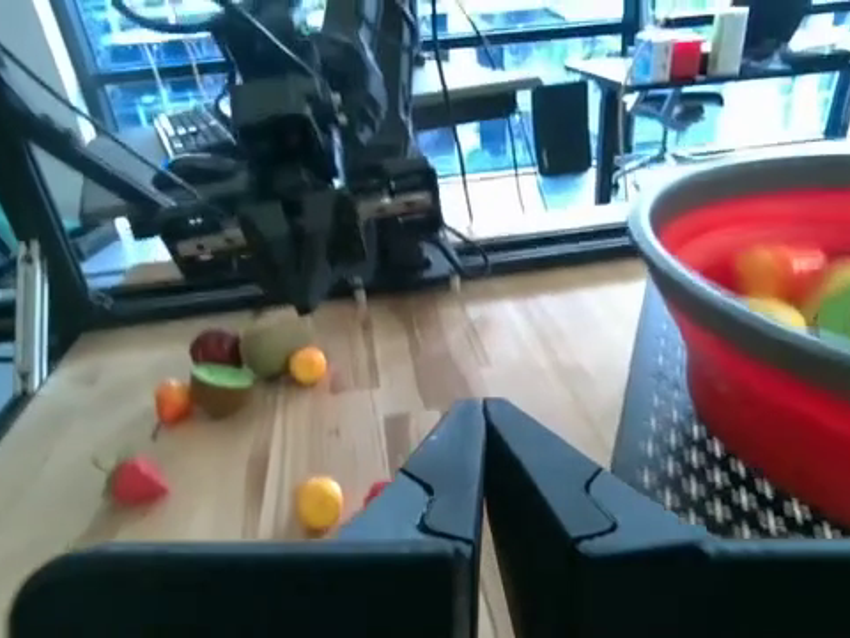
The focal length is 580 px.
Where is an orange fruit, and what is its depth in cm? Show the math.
Position in the image: (172, 390)
Edges: (173, 380), (173, 424)
Size in pixels = 424 − 380 = 44 px
Actual size ≈ 3.6 cm
Depth = focal length × actual size ÷ size in pixels = 580 × 3.6 ÷ 44 = 47.5 cm
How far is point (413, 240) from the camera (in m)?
0.639
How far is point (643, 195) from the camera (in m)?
0.224
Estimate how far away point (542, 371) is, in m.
0.501
